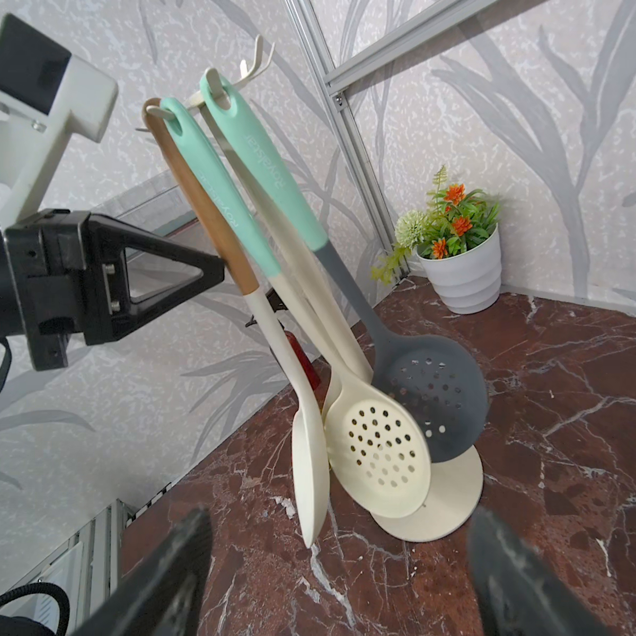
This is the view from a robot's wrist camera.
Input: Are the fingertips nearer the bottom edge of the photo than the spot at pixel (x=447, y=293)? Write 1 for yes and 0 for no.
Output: 1
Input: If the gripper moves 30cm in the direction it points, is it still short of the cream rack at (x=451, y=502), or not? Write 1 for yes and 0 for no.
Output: 0
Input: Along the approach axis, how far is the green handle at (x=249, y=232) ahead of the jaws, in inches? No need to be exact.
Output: 6in
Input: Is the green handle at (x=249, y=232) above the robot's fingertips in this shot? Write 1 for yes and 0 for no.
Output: 1
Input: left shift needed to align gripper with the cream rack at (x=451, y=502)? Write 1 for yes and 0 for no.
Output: 0
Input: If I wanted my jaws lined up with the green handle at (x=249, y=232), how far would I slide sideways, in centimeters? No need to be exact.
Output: left by 6cm
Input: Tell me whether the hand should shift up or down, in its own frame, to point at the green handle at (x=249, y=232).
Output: up
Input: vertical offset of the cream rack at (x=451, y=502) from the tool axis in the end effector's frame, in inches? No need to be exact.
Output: down by 9in
